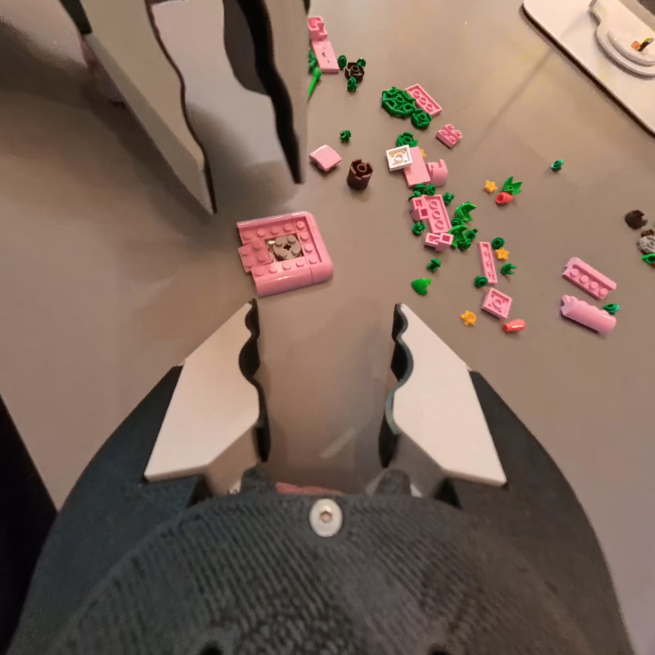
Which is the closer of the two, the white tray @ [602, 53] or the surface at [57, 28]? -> The surface at [57, 28] is closer to the camera.
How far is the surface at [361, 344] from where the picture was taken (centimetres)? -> It's roughly 16.0 centimetres from the lens.
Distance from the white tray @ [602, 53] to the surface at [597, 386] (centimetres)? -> They're about 37.8 centimetres apart.
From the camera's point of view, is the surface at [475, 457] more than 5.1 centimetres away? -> Yes.
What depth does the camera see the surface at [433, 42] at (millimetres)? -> Estimated at 258 millimetres.
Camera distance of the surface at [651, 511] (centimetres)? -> About 16.0 centimetres.
